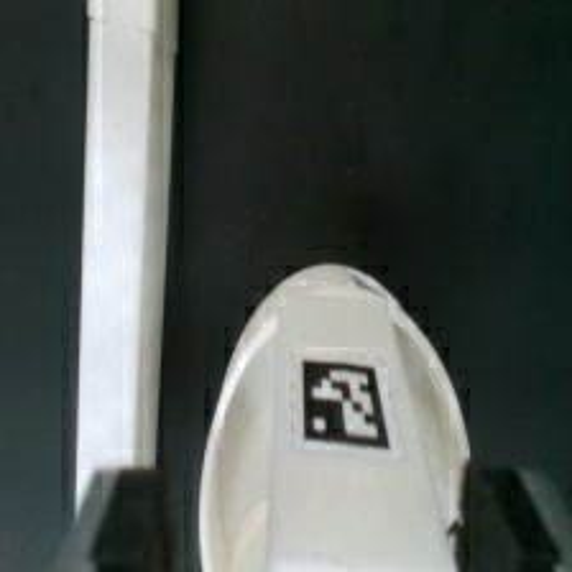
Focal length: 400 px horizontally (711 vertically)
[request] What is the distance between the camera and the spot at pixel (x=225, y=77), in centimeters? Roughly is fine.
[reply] Depth: 16 cm.
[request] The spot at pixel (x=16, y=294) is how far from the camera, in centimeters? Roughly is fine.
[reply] Its depth is about 17 cm.
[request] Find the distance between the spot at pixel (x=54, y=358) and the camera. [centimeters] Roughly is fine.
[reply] That's 17 cm.
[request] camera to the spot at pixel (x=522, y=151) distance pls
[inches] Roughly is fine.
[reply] Roughly 7 in.
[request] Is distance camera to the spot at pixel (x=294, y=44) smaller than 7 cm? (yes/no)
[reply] No.
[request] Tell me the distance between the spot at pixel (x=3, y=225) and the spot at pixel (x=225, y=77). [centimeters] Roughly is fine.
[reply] About 10 cm, straight-line.
